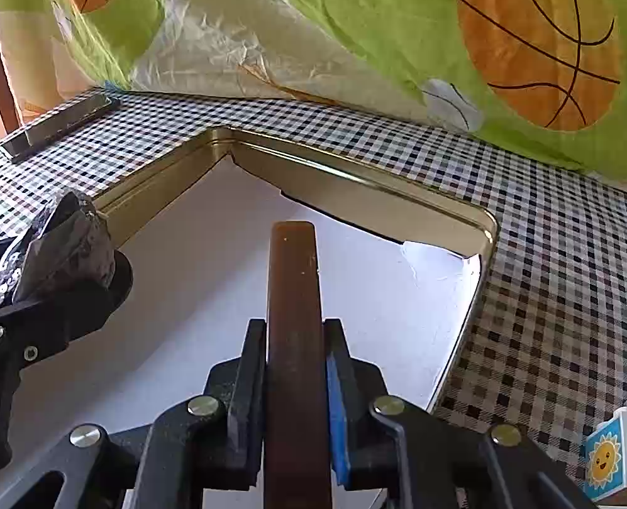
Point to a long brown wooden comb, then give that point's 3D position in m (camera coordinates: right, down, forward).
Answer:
(295,364), at (-0.004, 0.029, 0.099)

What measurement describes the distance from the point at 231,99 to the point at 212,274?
278mm

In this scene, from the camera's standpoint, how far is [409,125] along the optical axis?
369 millimetres

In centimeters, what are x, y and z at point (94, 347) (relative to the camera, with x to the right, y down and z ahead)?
(-11.1, 4.9, 17.2)

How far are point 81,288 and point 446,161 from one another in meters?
0.297

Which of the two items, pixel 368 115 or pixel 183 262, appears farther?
pixel 368 115

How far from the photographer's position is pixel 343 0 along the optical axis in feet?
0.926

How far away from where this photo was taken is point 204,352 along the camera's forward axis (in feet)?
0.584

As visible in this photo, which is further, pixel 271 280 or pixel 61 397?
pixel 61 397

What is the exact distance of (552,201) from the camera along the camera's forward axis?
0.281m

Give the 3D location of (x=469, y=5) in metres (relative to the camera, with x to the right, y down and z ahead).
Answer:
(0.126, -0.192, 0.239)

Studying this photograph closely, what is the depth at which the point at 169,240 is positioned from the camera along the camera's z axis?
0.226 m

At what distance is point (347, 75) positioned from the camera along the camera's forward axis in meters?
0.349

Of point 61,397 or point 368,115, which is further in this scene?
point 368,115

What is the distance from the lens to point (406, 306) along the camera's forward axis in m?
0.202

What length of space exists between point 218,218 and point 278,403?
0.170m

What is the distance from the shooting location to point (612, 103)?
0.774 feet

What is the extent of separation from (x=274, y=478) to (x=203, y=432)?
22 millimetres
